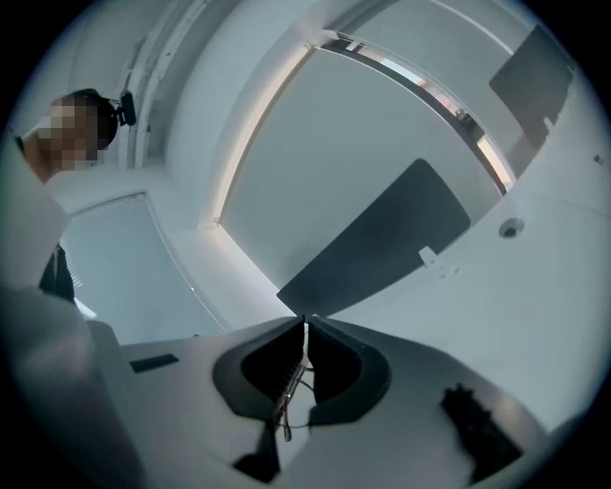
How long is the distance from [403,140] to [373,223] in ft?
1.172

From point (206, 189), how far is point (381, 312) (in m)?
1.046

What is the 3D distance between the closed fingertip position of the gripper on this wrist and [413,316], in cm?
33.5

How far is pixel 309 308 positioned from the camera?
644 millimetres

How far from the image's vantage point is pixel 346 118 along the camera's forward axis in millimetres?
455

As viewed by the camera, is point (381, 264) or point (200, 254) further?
point (200, 254)

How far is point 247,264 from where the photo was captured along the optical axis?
0.950 metres

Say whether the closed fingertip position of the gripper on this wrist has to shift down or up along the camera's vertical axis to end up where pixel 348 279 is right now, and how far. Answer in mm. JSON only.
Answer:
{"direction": "down", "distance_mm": 76}

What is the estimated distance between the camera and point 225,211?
2.977ft

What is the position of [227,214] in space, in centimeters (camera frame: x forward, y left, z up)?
(90.9, 54.8, 20.0)

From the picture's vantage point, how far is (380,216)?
37.3 centimetres

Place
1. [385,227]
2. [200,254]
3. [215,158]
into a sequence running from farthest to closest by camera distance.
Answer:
[200,254], [215,158], [385,227]

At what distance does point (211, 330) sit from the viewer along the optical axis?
2.080 feet

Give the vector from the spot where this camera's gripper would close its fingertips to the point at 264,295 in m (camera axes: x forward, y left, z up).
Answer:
(0.782, 0.269, -0.288)

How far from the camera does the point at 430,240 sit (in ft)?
1.093

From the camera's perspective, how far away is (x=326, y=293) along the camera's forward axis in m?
0.567

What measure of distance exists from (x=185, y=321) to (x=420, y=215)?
1.114 metres

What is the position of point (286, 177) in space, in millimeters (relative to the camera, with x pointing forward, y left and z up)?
(644, 97, 314)

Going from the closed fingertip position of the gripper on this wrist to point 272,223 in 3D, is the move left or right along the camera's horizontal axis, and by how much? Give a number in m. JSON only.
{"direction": "left", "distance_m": 0.182}

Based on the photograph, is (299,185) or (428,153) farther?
(299,185)

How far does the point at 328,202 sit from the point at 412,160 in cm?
37.2

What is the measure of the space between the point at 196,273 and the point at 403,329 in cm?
101.1

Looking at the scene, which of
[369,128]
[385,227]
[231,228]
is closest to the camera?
[385,227]

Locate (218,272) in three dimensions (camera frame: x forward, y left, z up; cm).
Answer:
(81.3, 56.0, -18.4)

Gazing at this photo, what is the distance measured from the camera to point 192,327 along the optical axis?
23.24 inches

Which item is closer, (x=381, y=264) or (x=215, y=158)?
(x=381, y=264)

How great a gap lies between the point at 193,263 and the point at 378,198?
101.6cm
